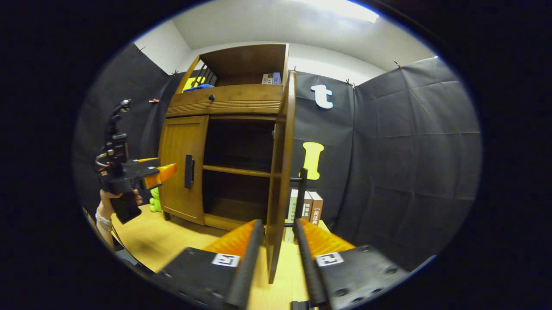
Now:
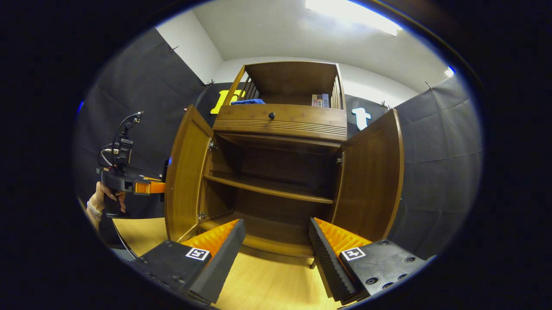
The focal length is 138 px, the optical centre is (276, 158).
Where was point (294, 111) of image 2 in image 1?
[232, 91]
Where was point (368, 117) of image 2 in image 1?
[329, 93]
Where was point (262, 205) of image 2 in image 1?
[222, 185]
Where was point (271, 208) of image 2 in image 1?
[230, 188]
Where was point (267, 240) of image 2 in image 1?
[224, 217]
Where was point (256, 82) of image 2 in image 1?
[212, 69]
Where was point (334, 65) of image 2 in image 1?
[283, 45]
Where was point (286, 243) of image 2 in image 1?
[242, 220]
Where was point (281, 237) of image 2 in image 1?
[238, 214]
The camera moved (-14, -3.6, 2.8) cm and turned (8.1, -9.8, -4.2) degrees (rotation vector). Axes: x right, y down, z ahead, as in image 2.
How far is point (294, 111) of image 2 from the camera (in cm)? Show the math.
In image 1: (232, 91)
Lens distortion: too large to triangulate
Depth ~ 51.4 cm
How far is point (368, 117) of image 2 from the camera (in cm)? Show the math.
In image 1: (329, 93)
Lens distortion: too large to triangulate
Depth ~ 96.5 cm
